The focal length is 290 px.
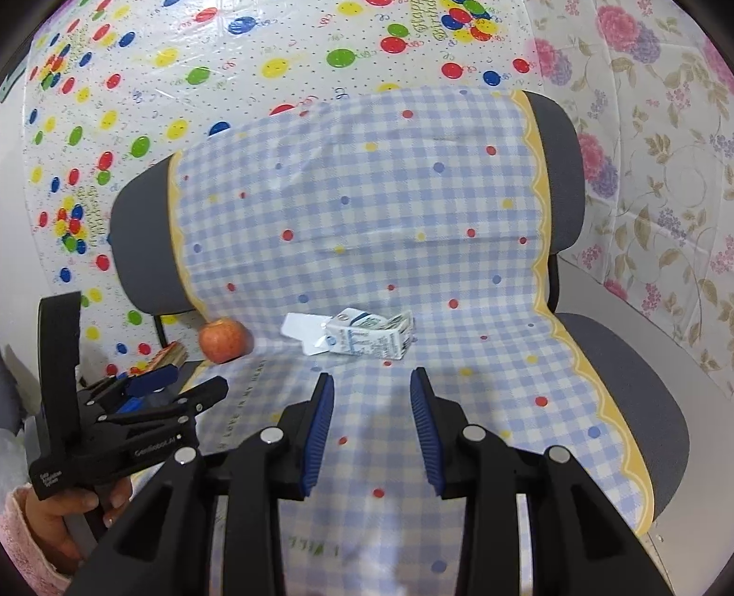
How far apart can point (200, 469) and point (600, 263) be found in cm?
72.0

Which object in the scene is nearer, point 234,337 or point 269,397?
point 269,397

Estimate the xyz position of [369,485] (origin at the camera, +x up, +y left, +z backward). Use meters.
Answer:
(-0.159, -0.002, -0.209)

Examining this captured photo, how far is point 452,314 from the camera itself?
0.428 metres

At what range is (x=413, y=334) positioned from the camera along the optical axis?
405 millimetres

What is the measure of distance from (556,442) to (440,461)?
0.750ft

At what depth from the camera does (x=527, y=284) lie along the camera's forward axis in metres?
0.406

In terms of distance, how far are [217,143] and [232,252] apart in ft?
0.585

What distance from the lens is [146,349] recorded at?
1.984ft

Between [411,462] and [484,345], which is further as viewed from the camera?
[484,345]

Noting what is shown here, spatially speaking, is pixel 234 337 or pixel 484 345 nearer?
pixel 484 345

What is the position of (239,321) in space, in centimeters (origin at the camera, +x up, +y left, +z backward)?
(-3.7, 21.3, -45.1)

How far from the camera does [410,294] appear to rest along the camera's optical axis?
0.426 m

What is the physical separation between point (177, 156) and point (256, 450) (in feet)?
1.657

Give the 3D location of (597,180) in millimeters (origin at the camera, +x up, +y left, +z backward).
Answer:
(257, -483, -429)

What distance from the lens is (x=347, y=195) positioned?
1.197 ft

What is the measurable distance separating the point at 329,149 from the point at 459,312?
0.301m

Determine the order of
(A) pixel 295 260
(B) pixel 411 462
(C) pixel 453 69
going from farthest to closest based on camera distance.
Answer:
(C) pixel 453 69, (A) pixel 295 260, (B) pixel 411 462

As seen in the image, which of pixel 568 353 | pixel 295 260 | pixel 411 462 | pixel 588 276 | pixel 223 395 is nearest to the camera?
pixel 223 395

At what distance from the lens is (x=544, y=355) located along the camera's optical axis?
0.312 meters

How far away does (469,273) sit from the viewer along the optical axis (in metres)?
0.407

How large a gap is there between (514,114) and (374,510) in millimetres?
504

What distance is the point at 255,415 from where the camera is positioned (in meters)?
0.300
